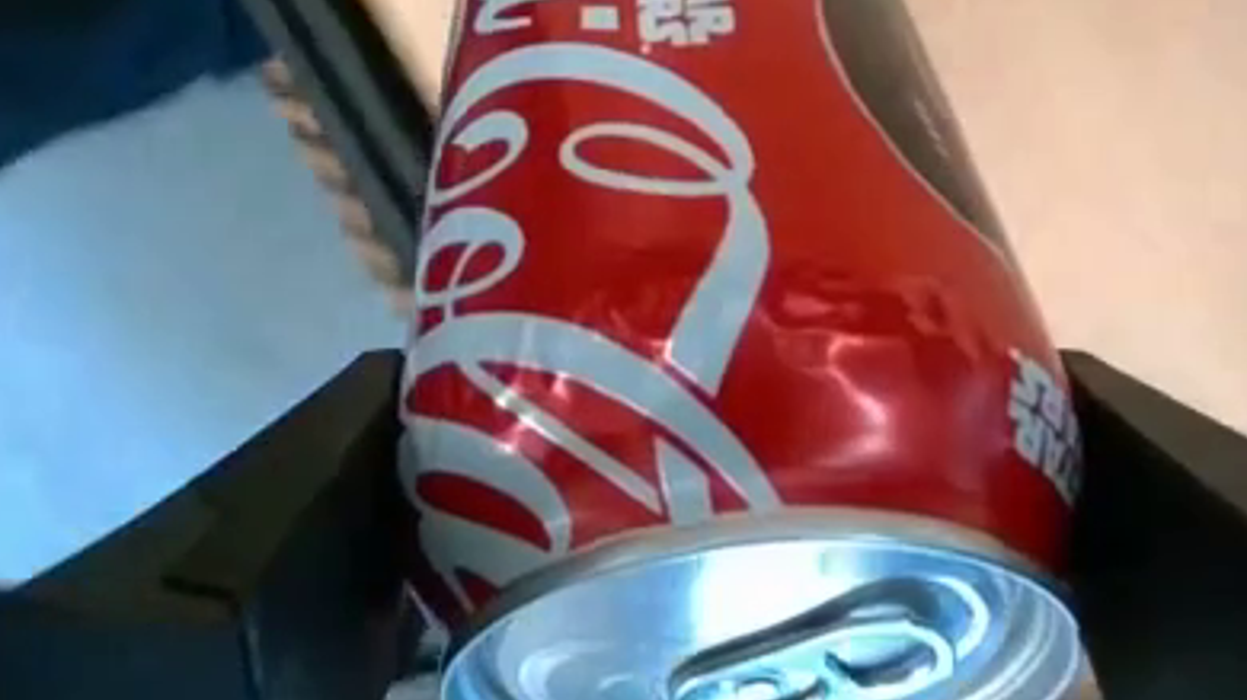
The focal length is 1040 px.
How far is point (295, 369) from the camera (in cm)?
133.3
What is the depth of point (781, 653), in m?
0.082
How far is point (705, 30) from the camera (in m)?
0.092
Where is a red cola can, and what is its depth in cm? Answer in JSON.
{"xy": [743, 458], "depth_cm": 7.0}
